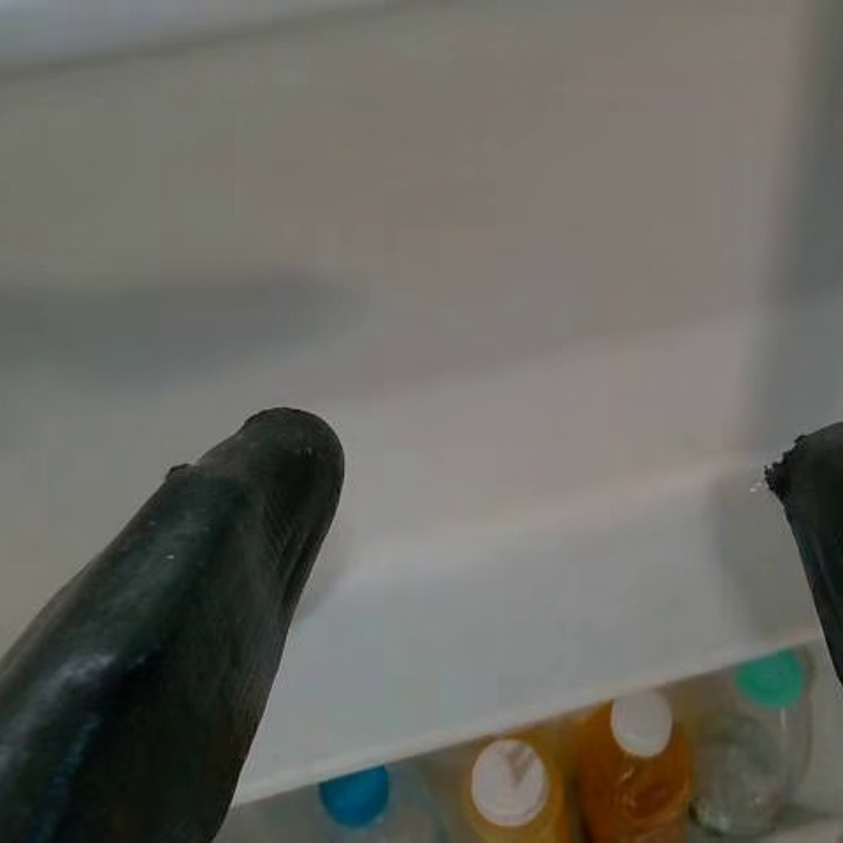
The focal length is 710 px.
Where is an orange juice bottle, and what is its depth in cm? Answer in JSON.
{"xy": [515, 782], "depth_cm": 34.8}
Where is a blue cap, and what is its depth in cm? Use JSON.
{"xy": [353, 799], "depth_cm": 31.6}
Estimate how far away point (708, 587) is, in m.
0.24
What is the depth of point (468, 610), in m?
0.24
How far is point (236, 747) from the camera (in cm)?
7.2
